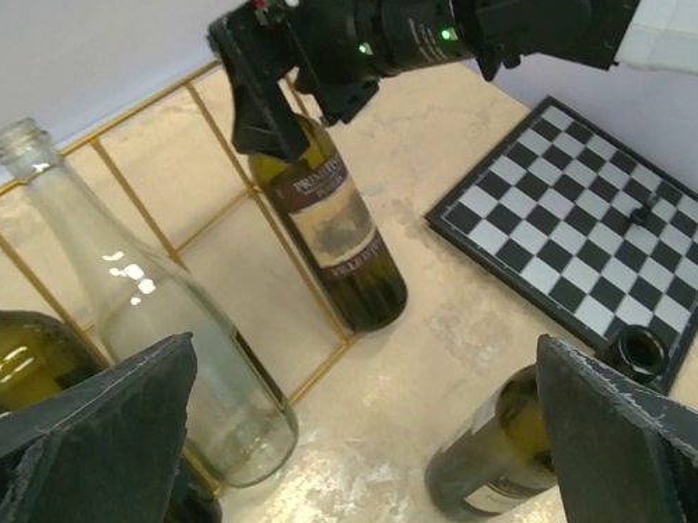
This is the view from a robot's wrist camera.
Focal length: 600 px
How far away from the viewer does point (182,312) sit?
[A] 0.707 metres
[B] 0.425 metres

B

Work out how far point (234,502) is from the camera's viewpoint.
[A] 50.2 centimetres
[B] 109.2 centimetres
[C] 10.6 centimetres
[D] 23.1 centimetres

A

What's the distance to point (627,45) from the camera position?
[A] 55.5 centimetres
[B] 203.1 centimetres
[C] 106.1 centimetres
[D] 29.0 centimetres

D

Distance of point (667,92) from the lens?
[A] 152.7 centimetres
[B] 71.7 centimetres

B

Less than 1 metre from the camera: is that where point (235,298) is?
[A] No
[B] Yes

B

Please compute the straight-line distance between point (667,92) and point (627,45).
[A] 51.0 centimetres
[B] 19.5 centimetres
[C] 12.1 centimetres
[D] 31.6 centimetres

A

